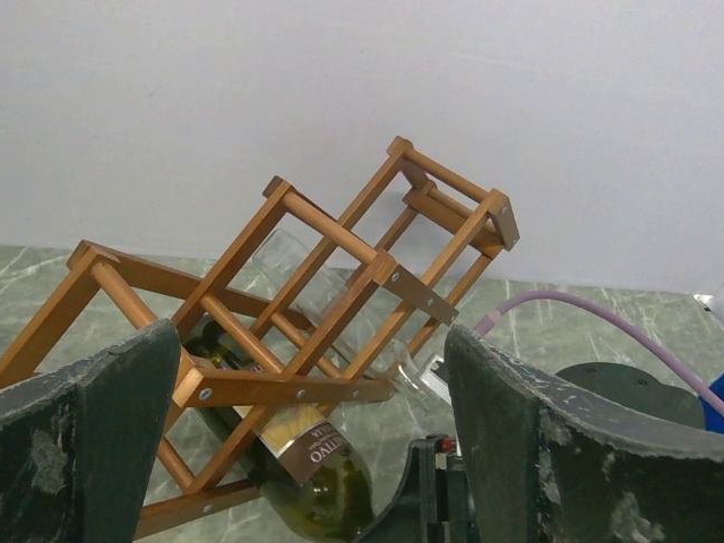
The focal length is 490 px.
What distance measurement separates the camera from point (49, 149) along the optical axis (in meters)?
0.531

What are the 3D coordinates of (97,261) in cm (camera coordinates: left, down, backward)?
(16.1, -0.6, -28.7)

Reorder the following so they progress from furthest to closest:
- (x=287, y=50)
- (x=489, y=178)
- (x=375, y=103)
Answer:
(x=489, y=178), (x=375, y=103), (x=287, y=50)

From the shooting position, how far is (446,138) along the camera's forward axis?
1.949 ft

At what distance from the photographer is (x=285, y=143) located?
56.9 centimetres

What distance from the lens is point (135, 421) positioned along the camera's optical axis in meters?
0.108

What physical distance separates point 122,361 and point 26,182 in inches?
22.87

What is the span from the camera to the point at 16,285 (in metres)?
0.540

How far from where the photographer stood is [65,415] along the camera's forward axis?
0.255 ft

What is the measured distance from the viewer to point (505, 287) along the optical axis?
731 mm

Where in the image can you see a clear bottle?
(405,364)

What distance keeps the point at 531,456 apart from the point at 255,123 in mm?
523

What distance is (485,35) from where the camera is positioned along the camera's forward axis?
0.525m

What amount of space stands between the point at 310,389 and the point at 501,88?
0.413 m

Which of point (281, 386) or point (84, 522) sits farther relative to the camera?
point (281, 386)

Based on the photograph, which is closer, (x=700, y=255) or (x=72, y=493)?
(x=72, y=493)

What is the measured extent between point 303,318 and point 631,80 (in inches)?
18.26

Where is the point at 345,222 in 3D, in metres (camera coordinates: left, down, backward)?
(0.017, -0.048, -0.475)
